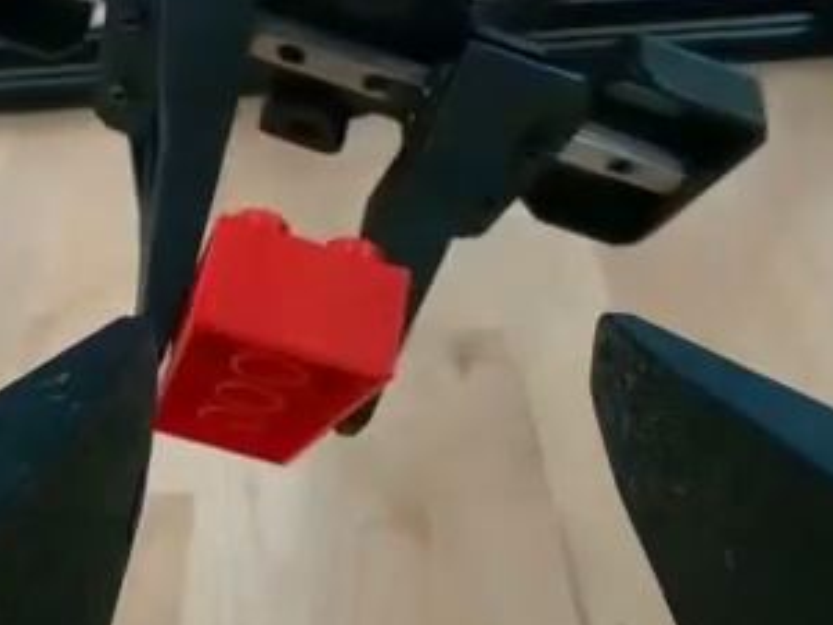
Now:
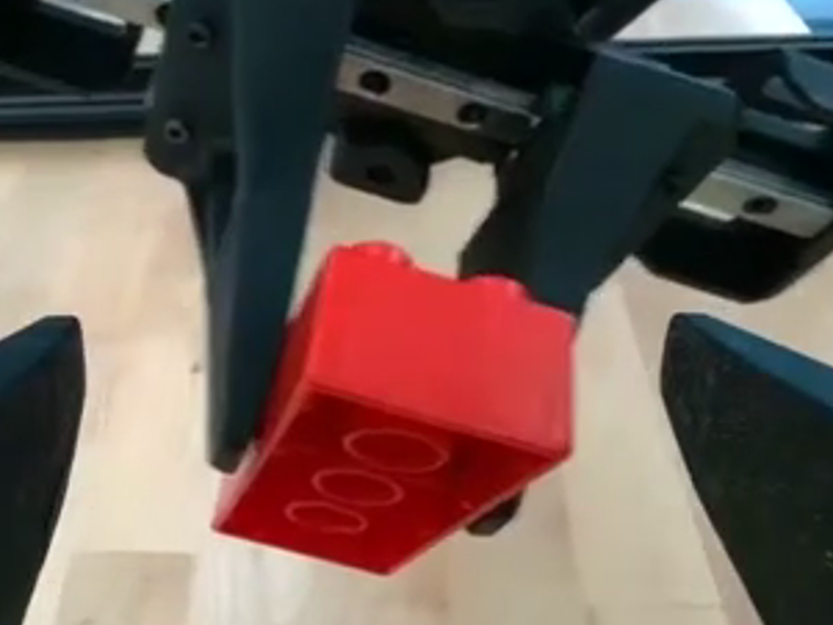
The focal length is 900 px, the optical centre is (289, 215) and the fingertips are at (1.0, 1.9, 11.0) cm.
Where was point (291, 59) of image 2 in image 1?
[206, 42]
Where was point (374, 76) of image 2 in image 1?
[290, 49]
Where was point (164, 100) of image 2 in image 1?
[108, 69]
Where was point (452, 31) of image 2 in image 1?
[353, 16]
